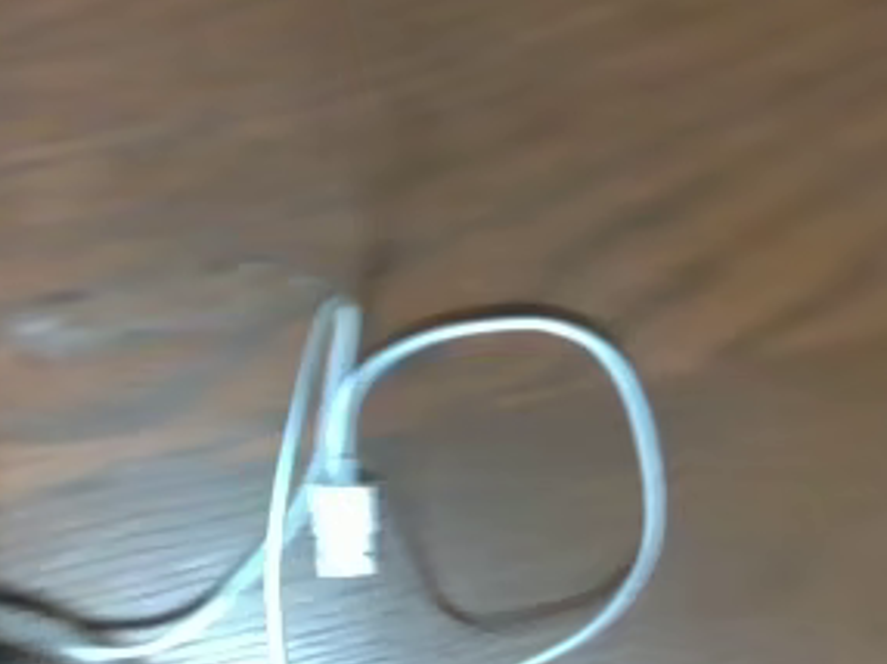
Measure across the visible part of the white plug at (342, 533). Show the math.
Physical size ≈ 2.6 cm
Endpoints: (342, 485), (342, 575)
Size in the image = 575 − 485 = 90 px
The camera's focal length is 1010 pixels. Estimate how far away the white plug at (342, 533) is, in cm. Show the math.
Distance from the camera = focal length × physical size / size in the image = 1010 × 2.6 / 90 = 29.2 cm
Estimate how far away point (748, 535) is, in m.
0.293
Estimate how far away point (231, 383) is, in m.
0.271
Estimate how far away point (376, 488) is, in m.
0.281
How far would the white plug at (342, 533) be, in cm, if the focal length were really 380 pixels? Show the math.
Distance from the camera = focal length × physical size / size in the image = 380 × 2.6 / 90 = 11.0 cm
